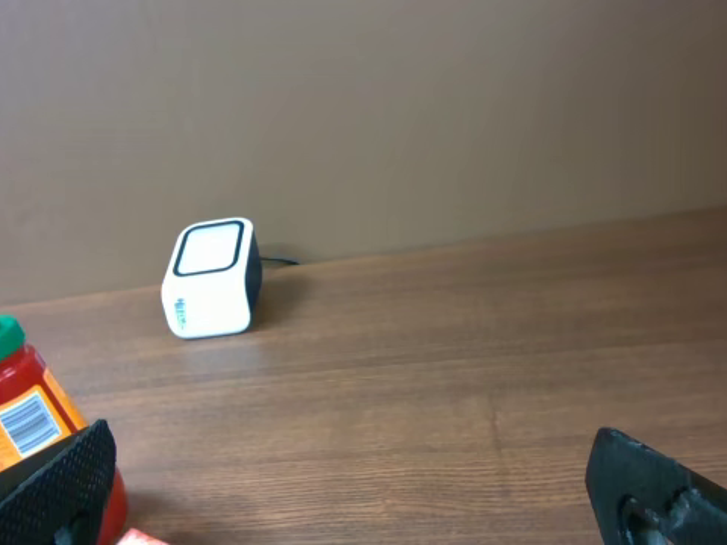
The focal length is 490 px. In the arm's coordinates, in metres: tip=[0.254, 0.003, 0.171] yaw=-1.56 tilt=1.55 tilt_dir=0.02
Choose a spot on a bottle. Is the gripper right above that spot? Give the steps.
Bottle: pixel (17, 414)
Going straight down, the gripper lands: below the image
Error right in the image ~ -0.190 m
Error up in the image ~ 0.125 m
Image right, in the arm's axes = (cos(yaw), sin(yaw)) = (cos(-1.56), sin(-1.56)) = (0.011, -1.000)
Image up, in the arm's axes = (-sin(yaw), cos(yaw)) = (1.000, 0.011)
Move = error right * image right + error up * image up = -0.190 * (0.011, -1.000) + 0.125 * (1.000, 0.011) = (0.123, 0.191) m
Goal = tip + move = (0.254, 0.003) + (0.123, 0.191) = (0.377, 0.194) m
Distance to move = sqrt(0.123**2 + 0.191**2) = 0.227 m
Lined up (within 0.02 m)? 0.227 >= 0.02, so no
